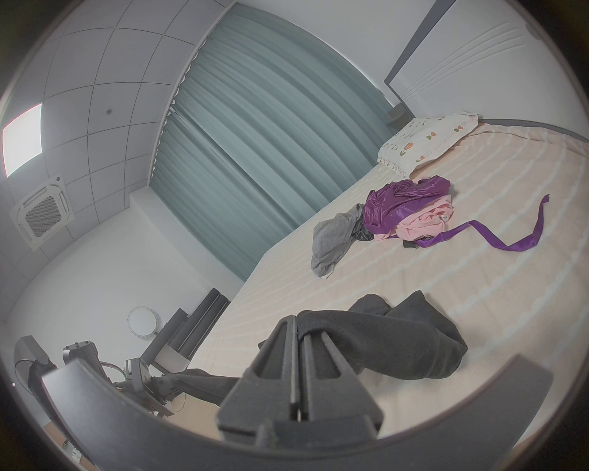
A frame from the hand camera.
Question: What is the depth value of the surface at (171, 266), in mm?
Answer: Its depth is about 2400 mm.

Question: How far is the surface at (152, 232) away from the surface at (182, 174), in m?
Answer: Around 1.271 m.

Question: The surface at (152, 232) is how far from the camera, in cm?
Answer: Roughly 229.6 cm from the viewpoint.

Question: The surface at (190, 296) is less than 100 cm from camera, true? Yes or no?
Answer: No

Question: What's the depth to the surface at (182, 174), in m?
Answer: 2.041 m from the camera.

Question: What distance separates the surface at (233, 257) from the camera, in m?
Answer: 2.663 m.

